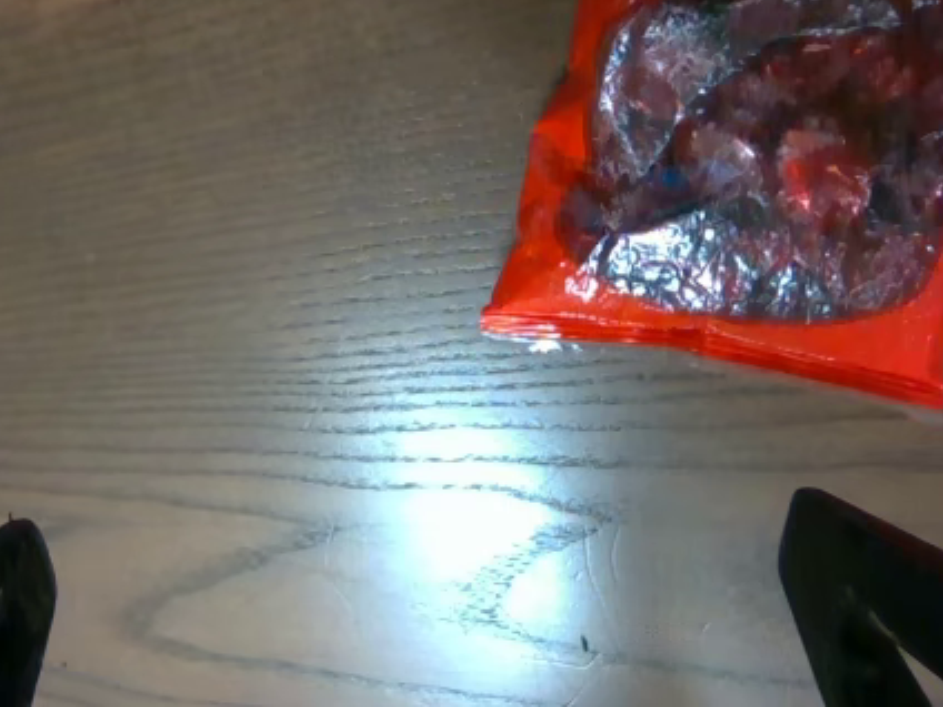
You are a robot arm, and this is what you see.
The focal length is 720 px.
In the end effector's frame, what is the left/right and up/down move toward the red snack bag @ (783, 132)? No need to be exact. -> Go 8 centimetres right and 4 centimetres up.
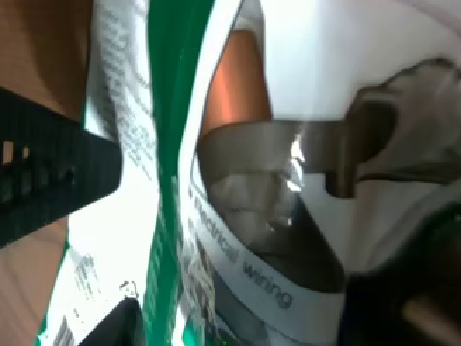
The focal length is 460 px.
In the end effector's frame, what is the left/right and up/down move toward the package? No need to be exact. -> Go 2 centimetres right and 5 centimetres up.
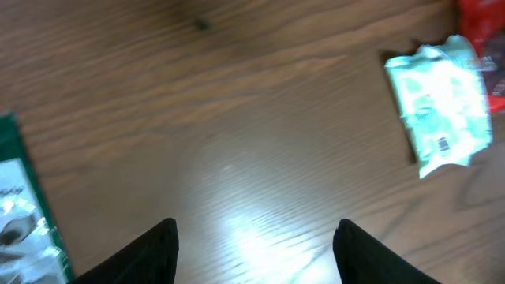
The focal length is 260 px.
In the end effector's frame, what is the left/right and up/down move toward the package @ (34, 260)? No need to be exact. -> Go 20 centimetres left and 13 centimetres down.
